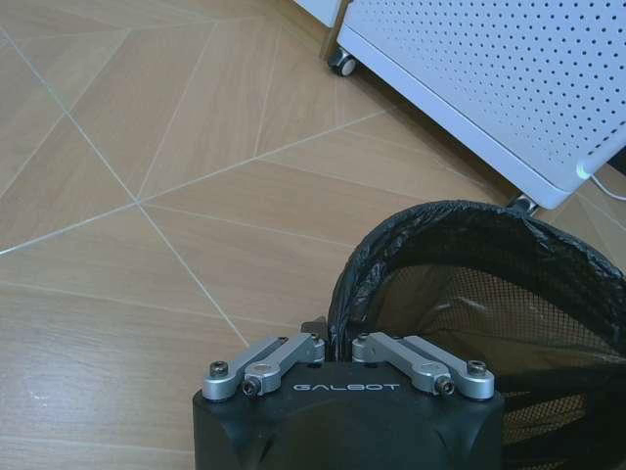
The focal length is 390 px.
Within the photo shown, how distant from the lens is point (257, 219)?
0.54 meters

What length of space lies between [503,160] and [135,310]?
0.63 metres

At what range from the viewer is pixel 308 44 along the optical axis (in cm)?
89.8

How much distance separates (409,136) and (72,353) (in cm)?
68.0

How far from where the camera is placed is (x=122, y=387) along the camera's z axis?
14.53 inches

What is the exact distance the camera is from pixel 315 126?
2.344ft

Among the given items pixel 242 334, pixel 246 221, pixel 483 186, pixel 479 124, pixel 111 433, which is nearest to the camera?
pixel 111 433

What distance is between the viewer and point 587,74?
549mm

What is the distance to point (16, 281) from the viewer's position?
0.40 meters

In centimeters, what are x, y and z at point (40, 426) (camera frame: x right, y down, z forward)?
(-23.6, 16.0, 33.3)

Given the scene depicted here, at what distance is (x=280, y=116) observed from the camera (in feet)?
2.31

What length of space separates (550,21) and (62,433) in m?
0.77

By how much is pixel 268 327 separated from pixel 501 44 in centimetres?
56.6

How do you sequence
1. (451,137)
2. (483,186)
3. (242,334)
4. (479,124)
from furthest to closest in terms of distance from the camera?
(451,137), (483,186), (479,124), (242,334)

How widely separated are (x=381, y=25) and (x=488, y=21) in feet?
0.68

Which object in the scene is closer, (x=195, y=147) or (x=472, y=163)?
(x=195, y=147)

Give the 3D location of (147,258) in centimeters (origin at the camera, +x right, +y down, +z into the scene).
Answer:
(-19.7, 2.0, 45.8)

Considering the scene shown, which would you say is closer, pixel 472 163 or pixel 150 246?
pixel 150 246

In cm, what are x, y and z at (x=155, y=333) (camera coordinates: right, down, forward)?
(-16.8, 9.8, 40.8)

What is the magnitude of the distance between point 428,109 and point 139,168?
20.86 inches

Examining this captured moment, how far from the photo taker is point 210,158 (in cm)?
58.8

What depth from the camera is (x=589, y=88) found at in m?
0.56

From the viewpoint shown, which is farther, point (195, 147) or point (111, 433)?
point (195, 147)
